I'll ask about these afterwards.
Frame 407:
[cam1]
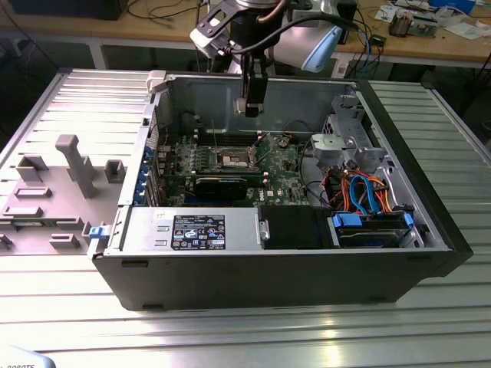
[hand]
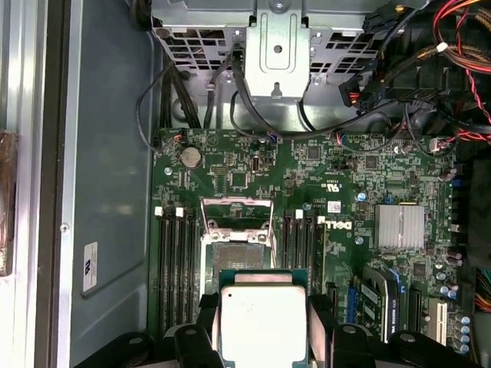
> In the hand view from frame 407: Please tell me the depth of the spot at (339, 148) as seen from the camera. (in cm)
30.5 centimetres
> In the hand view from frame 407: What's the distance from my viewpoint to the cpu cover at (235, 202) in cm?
30.7 centimetres
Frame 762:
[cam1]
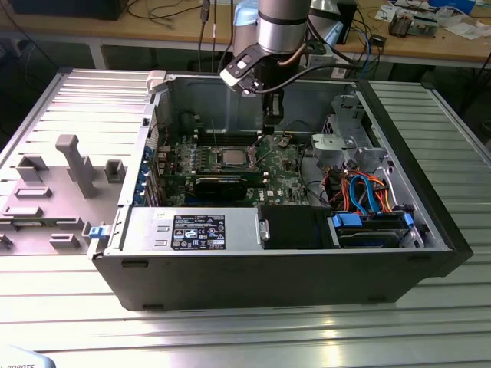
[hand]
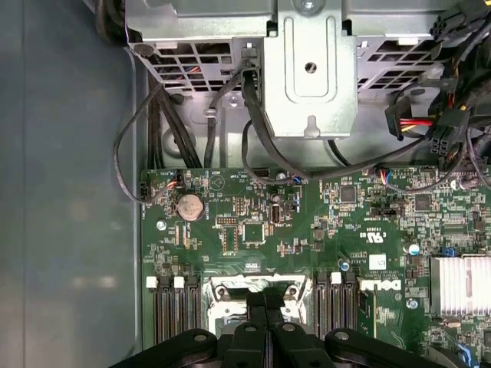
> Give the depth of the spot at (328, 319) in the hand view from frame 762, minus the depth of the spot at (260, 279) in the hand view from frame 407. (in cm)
8.2 centimetres
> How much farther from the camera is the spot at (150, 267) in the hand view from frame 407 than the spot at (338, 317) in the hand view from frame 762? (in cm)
7.6 centimetres
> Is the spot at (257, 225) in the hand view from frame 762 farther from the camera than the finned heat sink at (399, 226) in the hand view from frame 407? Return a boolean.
False
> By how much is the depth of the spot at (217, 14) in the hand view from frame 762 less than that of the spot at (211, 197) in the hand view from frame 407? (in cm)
14.9 centimetres
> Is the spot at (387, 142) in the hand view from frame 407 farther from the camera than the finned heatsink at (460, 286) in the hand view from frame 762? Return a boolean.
True
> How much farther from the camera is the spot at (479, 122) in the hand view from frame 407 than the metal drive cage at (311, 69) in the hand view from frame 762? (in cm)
10.3 centimetres
